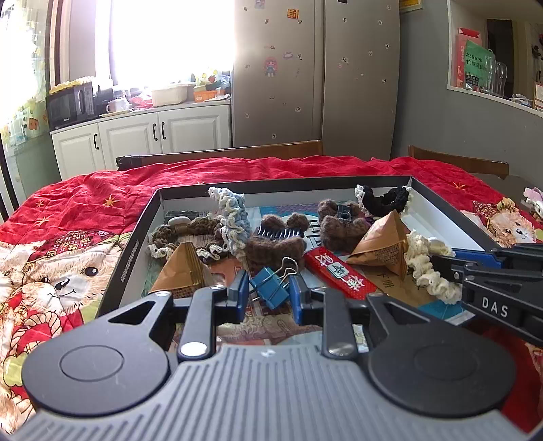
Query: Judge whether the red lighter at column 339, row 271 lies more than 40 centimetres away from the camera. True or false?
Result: false
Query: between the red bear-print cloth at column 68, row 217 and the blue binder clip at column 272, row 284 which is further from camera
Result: the red bear-print cloth
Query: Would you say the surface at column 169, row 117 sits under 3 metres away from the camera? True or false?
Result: true
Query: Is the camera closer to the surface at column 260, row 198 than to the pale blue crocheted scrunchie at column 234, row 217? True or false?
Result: false
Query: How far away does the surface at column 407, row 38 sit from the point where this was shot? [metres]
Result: roughly 1.020 metres
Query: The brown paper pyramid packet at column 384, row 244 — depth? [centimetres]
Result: roughly 17.8 centimetres
